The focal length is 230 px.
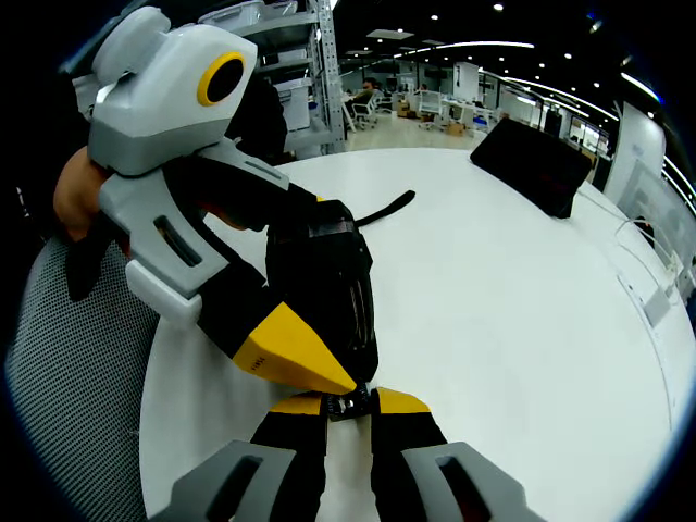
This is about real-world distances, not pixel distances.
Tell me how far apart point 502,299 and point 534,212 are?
210mm

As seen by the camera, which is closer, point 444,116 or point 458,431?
point 458,431

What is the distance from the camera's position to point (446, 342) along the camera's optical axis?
0.145m

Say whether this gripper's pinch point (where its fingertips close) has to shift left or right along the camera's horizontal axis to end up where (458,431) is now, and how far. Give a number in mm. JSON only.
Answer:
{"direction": "right", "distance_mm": 60}

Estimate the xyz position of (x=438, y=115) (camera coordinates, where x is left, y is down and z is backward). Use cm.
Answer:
(-158.1, -285.4, -315.2)

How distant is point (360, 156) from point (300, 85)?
674mm

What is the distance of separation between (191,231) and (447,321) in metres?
0.164

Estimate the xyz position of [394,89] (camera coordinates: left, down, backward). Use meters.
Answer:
(-1.008, -4.246, -3.911)

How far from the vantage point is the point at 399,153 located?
1.327ft

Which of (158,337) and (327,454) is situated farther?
(158,337)

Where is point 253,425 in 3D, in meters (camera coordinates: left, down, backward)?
(0.061, 0.095, -0.115)

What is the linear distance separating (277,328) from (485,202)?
12.15 inches

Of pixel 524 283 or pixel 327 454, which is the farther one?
pixel 524 283

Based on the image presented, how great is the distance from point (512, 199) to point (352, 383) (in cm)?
35.3

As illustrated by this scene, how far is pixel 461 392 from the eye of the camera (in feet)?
0.393

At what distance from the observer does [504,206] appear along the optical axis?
0.262 m

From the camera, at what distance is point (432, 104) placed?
315.8 cm

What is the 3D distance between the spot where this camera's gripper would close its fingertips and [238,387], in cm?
8.3

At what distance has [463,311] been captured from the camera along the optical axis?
159 mm

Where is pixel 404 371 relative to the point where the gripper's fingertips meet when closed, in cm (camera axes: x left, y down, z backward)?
(-3.0, -0.1, -0.9)

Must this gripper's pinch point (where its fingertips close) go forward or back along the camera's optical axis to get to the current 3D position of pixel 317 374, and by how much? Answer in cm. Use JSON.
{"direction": "back", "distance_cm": 4.6}

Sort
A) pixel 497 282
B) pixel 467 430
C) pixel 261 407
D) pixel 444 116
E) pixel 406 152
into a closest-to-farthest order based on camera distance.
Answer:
pixel 467 430 → pixel 261 407 → pixel 497 282 → pixel 406 152 → pixel 444 116

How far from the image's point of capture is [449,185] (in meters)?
0.301

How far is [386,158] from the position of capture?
0.389 meters

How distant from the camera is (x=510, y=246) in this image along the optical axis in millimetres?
205

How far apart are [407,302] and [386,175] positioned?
236 mm

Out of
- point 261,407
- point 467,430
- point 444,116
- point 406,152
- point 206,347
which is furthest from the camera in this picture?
point 444,116
